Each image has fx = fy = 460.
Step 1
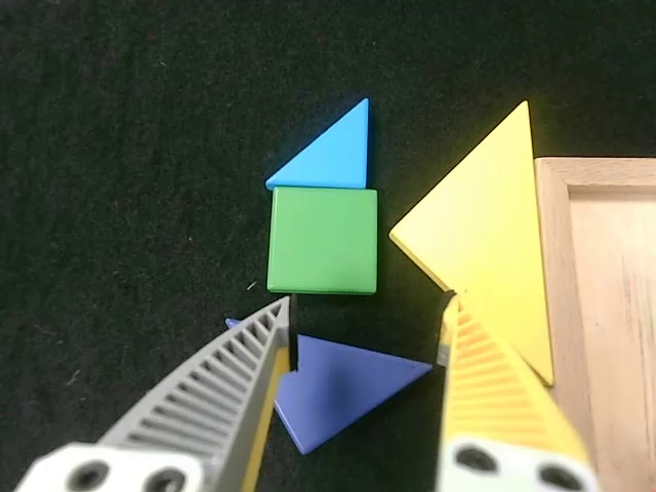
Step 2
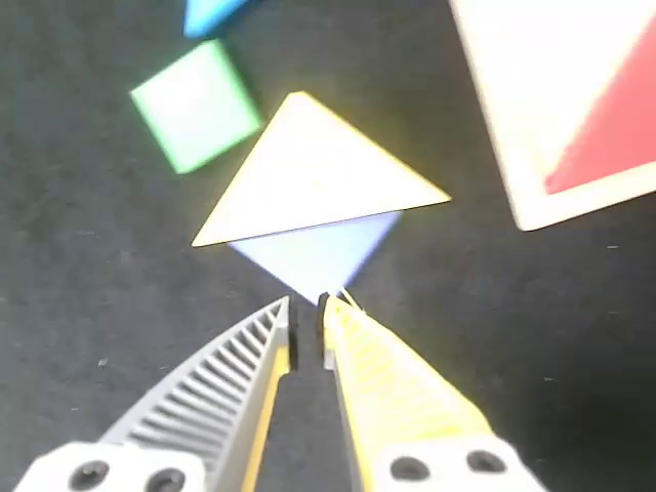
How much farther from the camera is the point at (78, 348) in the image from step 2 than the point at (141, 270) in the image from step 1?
44 millimetres.
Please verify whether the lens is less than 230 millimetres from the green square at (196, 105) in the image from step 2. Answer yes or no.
Yes.
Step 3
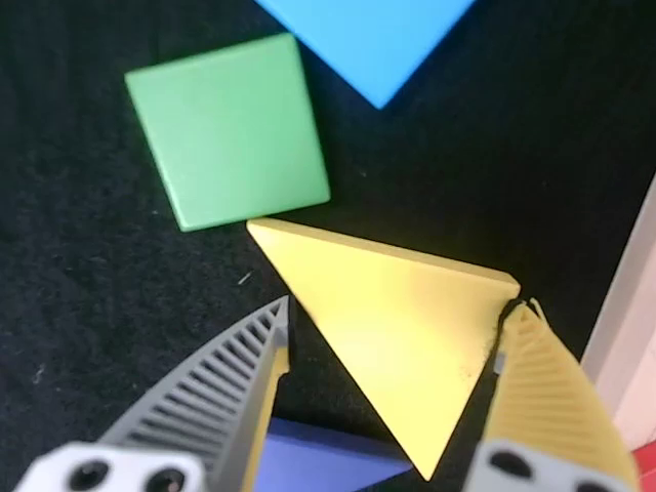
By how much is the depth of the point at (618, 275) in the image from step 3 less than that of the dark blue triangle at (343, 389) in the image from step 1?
26 millimetres.
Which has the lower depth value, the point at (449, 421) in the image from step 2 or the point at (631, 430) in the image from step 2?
The point at (449, 421) in the image from step 2.
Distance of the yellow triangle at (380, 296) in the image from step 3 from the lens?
Approx. 115 millimetres.
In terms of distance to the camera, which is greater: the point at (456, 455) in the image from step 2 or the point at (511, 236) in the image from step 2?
The point at (511, 236) in the image from step 2.
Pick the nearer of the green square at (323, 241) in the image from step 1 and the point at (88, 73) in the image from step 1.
The green square at (323, 241) in the image from step 1.
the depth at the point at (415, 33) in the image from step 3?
Approx. 92 millimetres.
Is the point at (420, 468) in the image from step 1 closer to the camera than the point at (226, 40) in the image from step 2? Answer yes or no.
Yes.
